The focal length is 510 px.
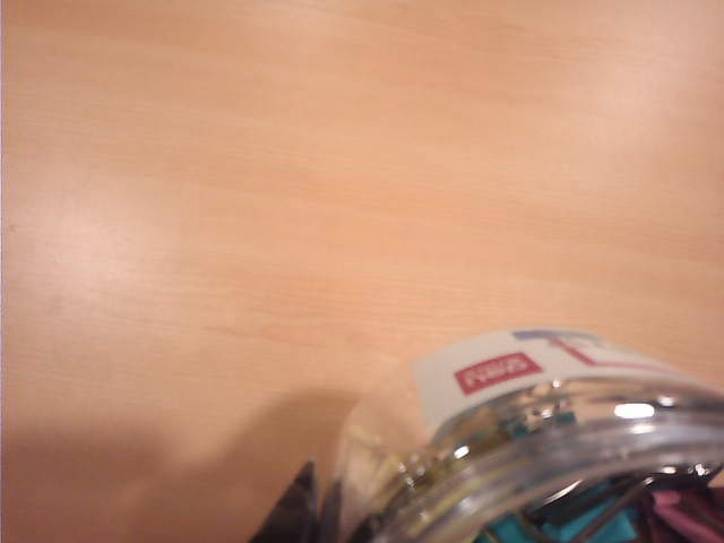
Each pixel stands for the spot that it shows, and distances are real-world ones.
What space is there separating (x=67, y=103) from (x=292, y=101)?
0.424 feet

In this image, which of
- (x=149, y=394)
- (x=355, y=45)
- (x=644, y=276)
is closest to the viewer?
(x=149, y=394)

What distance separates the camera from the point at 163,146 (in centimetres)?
29.3

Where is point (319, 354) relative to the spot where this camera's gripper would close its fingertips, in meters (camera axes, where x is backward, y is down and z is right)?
(-0.164, 0.003, -0.017)

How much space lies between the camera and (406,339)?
26.4 centimetres

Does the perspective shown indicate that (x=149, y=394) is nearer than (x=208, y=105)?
Yes

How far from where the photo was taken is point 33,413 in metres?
0.24

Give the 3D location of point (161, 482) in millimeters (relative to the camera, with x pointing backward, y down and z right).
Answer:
(-236, 96, -96)

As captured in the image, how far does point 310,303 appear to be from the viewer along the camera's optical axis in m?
0.27

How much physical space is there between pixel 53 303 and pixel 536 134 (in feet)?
0.92

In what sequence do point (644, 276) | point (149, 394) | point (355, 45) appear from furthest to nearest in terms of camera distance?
1. point (355, 45)
2. point (644, 276)
3. point (149, 394)

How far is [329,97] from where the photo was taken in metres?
0.31

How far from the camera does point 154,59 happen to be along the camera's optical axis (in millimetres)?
312

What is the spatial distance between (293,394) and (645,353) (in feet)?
0.59

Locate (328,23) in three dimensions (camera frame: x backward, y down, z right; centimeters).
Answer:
(-32.8, -15.9, -2.7)

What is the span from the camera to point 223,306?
264 millimetres

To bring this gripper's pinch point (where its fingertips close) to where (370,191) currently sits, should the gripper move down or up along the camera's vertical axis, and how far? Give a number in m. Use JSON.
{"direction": "up", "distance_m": 0.084}

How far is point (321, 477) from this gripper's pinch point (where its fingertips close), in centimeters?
15.7

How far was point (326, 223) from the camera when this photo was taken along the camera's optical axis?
0.28 meters

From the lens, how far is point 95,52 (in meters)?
0.31

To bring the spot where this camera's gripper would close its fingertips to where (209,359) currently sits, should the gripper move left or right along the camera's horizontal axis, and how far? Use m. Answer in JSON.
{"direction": "left", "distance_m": 0.071}

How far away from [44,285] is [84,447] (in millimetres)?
85

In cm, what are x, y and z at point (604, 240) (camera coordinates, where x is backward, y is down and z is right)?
(-28.7, -1.8, 13.0)

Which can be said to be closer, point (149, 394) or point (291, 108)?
point (149, 394)

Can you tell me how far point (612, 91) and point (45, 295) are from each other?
1.128 feet

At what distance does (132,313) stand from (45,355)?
44mm

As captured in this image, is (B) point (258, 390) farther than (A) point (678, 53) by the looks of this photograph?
No
